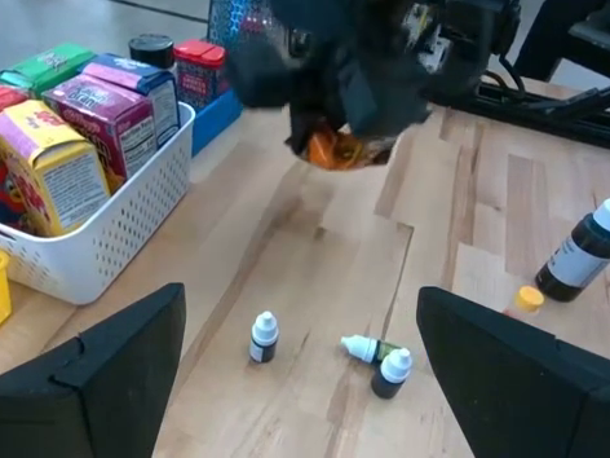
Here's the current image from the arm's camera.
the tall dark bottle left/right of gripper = Right
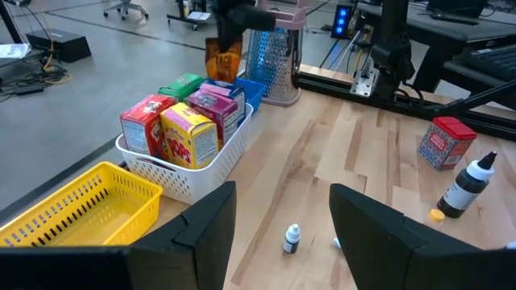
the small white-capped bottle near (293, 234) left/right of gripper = Right
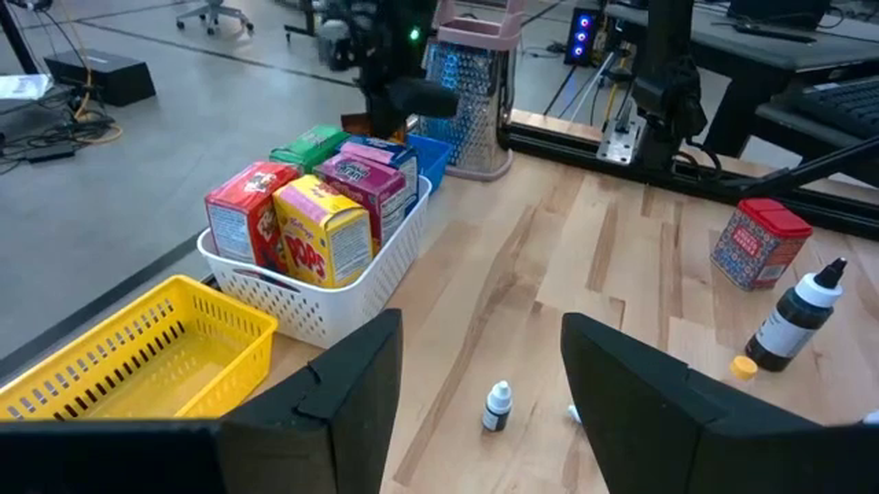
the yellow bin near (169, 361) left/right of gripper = Left
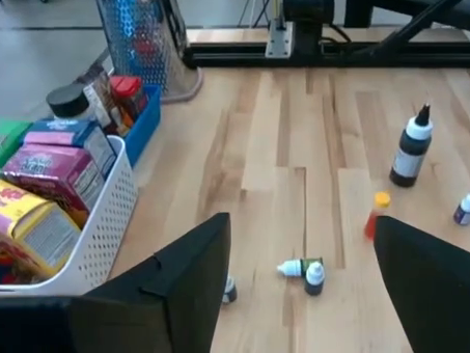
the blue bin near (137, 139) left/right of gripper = Left
